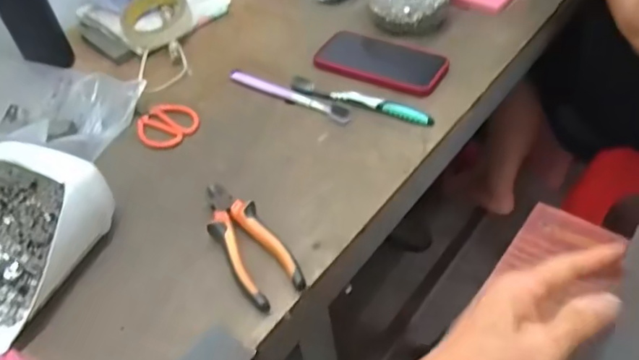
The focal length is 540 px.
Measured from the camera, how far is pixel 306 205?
559 mm

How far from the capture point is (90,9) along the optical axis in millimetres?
813

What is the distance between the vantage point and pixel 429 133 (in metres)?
0.609

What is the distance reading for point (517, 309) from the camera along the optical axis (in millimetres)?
330

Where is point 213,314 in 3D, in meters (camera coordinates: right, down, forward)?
(-0.094, 0.119, 0.476)

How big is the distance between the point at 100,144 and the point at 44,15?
229 millimetres

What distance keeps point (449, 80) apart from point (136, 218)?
0.402 meters

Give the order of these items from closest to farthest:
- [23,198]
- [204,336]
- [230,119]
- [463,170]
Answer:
[204,336], [23,198], [230,119], [463,170]

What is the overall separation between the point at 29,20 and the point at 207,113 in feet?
0.943

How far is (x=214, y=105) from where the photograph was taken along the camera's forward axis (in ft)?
2.206

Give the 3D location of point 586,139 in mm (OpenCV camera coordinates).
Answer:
(497, -76, 1000)

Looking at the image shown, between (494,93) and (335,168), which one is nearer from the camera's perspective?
(335,168)

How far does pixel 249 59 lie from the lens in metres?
0.734

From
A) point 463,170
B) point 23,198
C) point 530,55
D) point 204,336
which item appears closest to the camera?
point 204,336

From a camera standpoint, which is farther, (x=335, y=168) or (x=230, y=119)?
(x=230, y=119)

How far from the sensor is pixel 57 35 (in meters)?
0.749

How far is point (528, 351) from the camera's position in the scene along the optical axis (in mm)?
318

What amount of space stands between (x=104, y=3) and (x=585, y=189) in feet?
2.949

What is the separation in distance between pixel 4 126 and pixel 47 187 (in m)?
0.203

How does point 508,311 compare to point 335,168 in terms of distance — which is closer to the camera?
point 508,311

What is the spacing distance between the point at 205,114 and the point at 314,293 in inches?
10.99

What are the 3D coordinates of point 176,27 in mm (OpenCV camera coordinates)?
(-201, -216, 759)

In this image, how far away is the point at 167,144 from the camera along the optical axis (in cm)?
63.6
